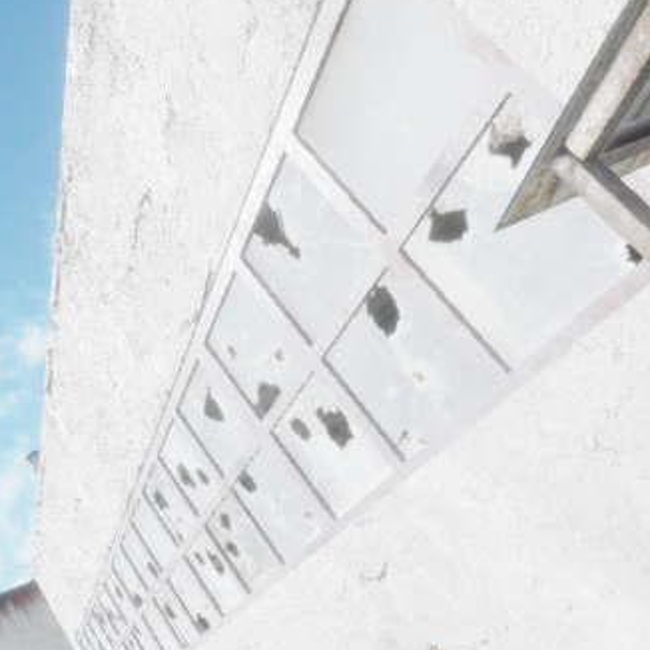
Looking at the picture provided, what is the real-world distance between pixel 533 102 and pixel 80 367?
769cm

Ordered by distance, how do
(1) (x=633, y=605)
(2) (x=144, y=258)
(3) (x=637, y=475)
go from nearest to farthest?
(3) (x=637, y=475), (1) (x=633, y=605), (2) (x=144, y=258)

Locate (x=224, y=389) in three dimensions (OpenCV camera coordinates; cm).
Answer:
(-108, 70, 654)

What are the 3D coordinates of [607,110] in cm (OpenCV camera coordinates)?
(65, -49, 170)

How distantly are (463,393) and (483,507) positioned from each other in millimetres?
18386

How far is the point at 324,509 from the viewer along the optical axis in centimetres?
595

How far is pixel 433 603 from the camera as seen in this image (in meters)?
5.19

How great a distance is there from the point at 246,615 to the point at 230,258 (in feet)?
16.3

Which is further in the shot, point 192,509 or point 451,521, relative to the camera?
point 192,509

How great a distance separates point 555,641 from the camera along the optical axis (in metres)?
4.41

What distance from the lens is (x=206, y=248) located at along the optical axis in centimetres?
587

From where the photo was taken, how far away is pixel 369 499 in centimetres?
541

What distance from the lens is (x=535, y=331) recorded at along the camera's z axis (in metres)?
12.0

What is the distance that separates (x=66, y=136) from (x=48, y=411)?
611 cm

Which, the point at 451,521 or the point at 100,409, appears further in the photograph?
the point at 100,409

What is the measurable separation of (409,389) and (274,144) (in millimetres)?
26352

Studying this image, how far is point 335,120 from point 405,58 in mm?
1135

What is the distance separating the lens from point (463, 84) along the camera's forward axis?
10.6 m

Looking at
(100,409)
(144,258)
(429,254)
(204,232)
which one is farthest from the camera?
(429,254)

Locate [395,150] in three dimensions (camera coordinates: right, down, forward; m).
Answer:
(1.02, -2.67, 10.76)

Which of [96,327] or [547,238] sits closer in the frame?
[96,327]

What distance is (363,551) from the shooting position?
5649 mm

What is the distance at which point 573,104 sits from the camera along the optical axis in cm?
170
